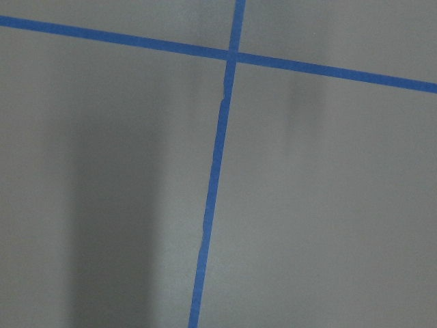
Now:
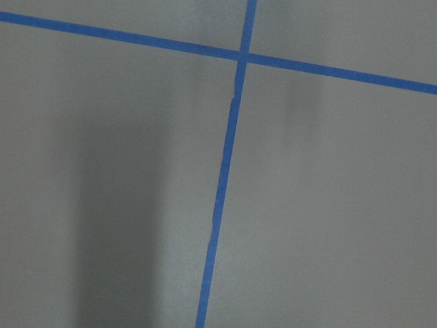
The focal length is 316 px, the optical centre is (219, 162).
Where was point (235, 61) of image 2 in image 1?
[224, 61]
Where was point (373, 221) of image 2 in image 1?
[369, 225]
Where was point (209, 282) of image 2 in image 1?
[200, 289]
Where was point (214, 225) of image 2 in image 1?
[205, 231]
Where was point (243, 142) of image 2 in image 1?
[233, 145]
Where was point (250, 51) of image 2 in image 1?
[239, 50]
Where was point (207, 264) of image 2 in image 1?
[199, 271]
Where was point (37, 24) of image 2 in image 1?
[16, 24]
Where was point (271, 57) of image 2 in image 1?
[262, 56]
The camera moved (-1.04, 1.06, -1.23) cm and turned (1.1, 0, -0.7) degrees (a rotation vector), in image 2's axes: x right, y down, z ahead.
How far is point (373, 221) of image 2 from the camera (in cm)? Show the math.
Same point in image 1: (369, 225)
Lens distortion: small
With the camera's turn undone = (369, 225) rotated by (-1.1, 0, 0.7) degrees = (369, 233)
Parallax in y = 233 - 221 = 12 px
Pixels from centre = 233 - 162 = 71 px
Depth = (focal length * move down - pixels from centre * move ahead) / parallax = (316 * 1.06 - 71 * (-1.23)) / 12 = (334.96 - (-87.33)) / 12 = 422.29 / 12 = 35.2 cm
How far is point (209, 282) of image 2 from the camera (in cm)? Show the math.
Same point in image 1: (200, 289)
Lens distortion: small
With the camera's turn undone = (200, 289) rotated by (-1.1, 0, 0.7) degrees = (198, 296)
Parallax in y = 296 - 282 = 14 px
Pixels from centre = 296 - 162 = 134 px
Depth = (focal length * move down - pixels from centre * move ahead) / parallax = (316 * 1.06 - 134 * (-1.23)) / 14 = (334.96 - (-164.82)) / 14 = 499.78 / 14 = 35.7 cm
